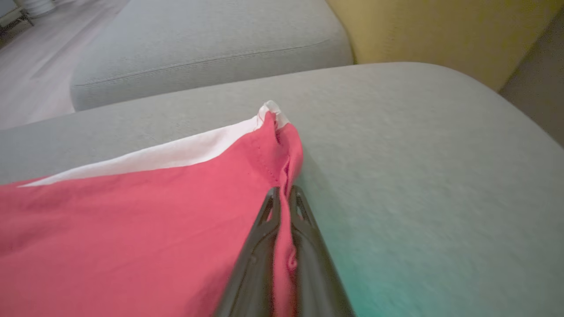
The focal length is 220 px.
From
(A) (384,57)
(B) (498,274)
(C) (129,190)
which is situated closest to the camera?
(B) (498,274)

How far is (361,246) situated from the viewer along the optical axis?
0.123 metres

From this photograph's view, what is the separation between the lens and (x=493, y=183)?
143mm

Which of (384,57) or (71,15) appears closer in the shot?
(384,57)

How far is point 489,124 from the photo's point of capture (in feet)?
0.601

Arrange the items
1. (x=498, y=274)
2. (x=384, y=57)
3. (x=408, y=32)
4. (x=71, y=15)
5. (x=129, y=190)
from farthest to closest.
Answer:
1. (x=71, y=15)
2. (x=384, y=57)
3. (x=408, y=32)
4. (x=129, y=190)
5. (x=498, y=274)

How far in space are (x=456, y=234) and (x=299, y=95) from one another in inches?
6.76

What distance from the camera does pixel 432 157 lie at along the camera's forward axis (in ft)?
0.520

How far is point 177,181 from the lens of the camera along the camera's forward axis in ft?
0.455

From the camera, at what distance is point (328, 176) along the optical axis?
15.2 cm

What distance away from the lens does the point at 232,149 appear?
0.139m

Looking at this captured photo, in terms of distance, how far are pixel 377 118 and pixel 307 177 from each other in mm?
90

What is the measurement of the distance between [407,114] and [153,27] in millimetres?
476

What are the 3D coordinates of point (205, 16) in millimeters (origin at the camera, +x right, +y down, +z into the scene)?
(-145, -306, 406)

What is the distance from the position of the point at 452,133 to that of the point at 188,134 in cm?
22.2

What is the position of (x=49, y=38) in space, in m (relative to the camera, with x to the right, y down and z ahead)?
(-1.824, -1.082, 1.570)

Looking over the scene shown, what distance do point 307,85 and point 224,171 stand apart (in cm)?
14.9

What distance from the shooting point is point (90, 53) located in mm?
399

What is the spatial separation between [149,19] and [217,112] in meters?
0.395

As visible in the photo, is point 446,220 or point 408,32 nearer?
point 446,220

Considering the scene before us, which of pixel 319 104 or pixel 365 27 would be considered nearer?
pixel 319 104

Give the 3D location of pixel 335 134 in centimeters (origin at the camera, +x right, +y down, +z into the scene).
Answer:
(4.4, -3.4, 17.8)

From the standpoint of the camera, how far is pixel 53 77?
1162mm
